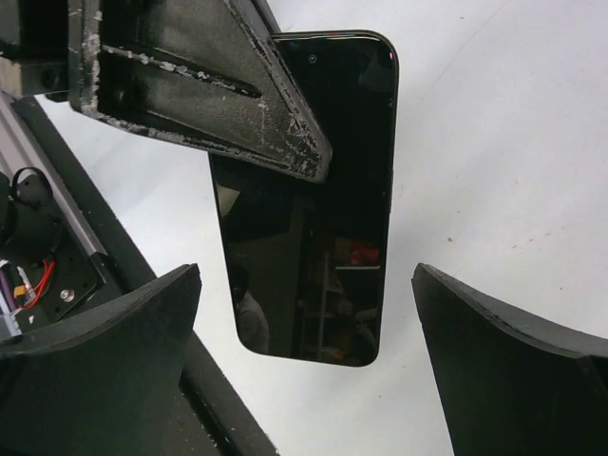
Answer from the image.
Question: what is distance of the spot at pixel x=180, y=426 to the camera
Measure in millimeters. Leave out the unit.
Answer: 345

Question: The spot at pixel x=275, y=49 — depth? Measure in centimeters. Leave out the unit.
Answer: 11.9

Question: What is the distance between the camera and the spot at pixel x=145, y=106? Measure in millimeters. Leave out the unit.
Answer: 129

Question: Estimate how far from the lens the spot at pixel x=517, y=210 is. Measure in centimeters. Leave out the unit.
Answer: 35.0

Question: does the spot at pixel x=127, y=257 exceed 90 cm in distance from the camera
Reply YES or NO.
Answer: NO

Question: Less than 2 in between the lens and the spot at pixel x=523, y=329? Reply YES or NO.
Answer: NO

